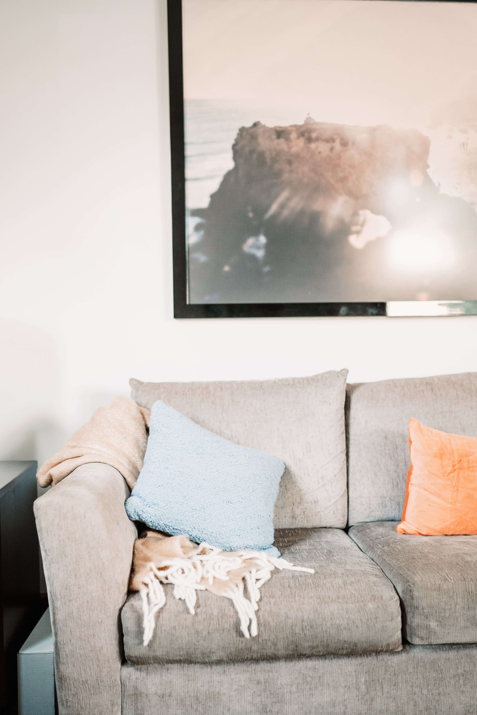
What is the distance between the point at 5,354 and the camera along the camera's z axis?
1950 millimetres

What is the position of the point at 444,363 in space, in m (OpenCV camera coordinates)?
(0.89, 0.03, 2.06)

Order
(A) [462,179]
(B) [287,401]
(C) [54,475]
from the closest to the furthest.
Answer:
(C) [54,475]
(B) [287,401]
(A) [462,179]

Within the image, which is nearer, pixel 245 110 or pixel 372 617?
pixel 372 617

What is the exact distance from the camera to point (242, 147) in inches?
76.9

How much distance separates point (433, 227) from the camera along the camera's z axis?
2006 mm

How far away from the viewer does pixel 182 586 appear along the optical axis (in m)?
1.16

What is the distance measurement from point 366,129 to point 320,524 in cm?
157

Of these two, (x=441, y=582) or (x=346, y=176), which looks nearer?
(x=441, y=582)

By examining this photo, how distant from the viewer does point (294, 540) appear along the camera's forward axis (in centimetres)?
151

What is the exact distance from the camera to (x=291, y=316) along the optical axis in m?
1.98

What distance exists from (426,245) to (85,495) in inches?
64.9

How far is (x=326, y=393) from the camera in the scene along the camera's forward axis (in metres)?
1.70

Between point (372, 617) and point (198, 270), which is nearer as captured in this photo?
point (372, 617)

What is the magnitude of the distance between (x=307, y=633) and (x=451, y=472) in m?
0.68

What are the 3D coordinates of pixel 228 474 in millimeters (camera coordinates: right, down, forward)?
(-29, 351, 1429)

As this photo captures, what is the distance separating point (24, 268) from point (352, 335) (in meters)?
1.38

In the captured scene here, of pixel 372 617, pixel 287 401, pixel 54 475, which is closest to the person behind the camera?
pixel 372 617

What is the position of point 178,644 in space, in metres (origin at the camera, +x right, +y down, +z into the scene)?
(-0.14, 0.66, 1.10)

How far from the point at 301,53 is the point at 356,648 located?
2.10 m

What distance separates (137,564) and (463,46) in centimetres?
233

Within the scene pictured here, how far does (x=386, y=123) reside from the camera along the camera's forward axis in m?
1.98

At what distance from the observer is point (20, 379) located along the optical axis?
196 centimetres
